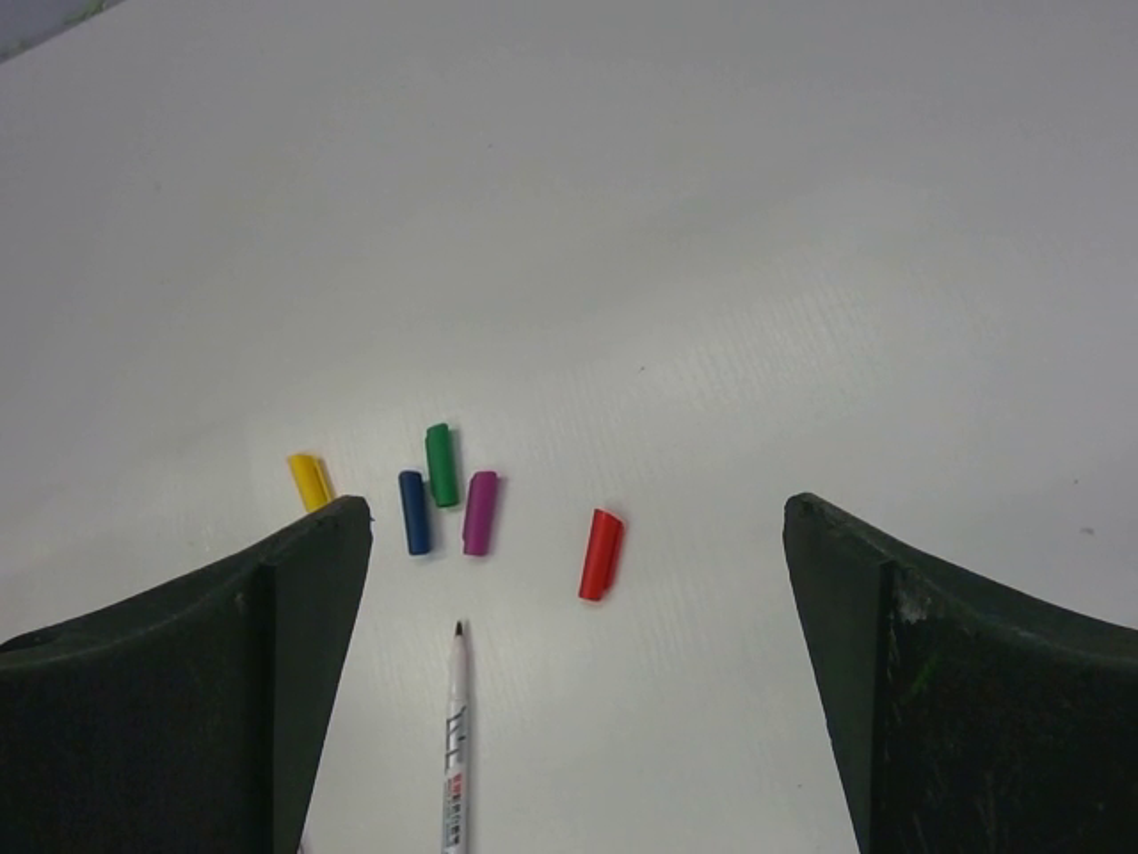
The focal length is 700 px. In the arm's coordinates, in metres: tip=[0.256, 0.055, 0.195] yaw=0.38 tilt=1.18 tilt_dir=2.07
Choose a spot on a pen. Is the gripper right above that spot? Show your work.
Pen: pixel (456, 792)
Spot straight below the gripper: (689, 572)
Gap right in the picture ~ -0.110 m
Gap up in the picture ~ -0.096 m
Picture right, in the arm's axes = (cos(yaw), sin(yaw)) = (cos(0.38), sin(0.38)) = (0.929, 0.371)
Picture up, in the arm's axes = (-sin(yaw), cos(yaw)) = (-0.371, 0.929)
Move = gap right * picture right + gap up * picture up = -0.110 * (0.929, 0.371) + (-0.096) * (-0.371, 0.929) = (-0.067, -0.130) m
Target = tip + move = (0.256, 0.055) + (-0.067, -0.130) = (0.189, -0.075) m
Length of the move = sqrt((-0.067)**2 + (-0.130)**2) = 0.146 m
Lined up (within 0.02 m)? 0.146 >= 0.02, so no
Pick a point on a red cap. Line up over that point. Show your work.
Red cap: pixel (607, 534)
Spot straight below the gripper: (689, 572)
Gap right in the picture ~ -0.036 m
Gap up in the picture ~ 0.018 m
Picture right, in the arm's axes = (cos(yaw), sin(yaw)) = (cos(0.38), sin(0.38)) = (0.929, 0.371)
Picture up, in the arm's axes = (-sin(yaw), cos(yaw)) = (-0.371, 0.929)
Move = gap right * picture right + gap up * picture up = -0.036 * (0.929, 0.371) + 0.018 * (-0.371, 0.929) = (-0.040, 0.003) m
Target = tip + move = (0.256, 0.055) + (-0.040, 0.003) = (0.216, 0.058) m
Length of the move = sqrt((-0.040)**2 + 0.003**2) = 0.040 m
Lined up before moving (within 0.02 m)? 0.040 >= 0.02, so no
